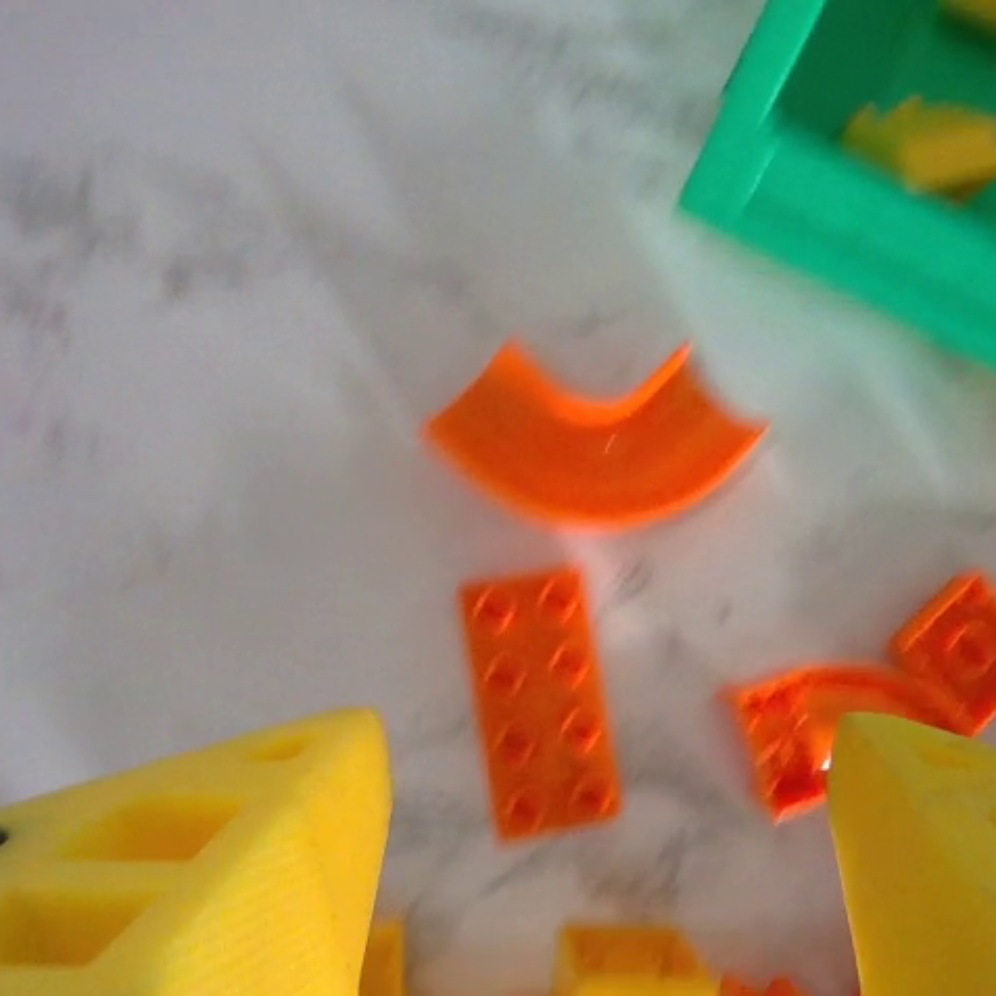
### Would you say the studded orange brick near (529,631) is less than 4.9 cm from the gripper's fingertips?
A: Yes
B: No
B

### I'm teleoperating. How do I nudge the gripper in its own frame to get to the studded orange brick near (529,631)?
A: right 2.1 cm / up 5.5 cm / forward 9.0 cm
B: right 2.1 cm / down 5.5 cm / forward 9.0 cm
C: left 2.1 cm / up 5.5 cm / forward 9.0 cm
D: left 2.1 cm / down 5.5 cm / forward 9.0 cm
D

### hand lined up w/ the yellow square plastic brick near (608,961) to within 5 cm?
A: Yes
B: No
B

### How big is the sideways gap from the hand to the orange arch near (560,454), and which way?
left 1.4 cm

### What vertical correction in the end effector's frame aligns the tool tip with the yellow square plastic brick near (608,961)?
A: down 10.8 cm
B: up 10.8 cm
A

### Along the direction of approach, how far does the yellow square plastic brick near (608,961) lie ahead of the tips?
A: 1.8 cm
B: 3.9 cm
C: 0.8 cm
B

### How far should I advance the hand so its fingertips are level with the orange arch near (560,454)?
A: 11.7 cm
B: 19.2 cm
A

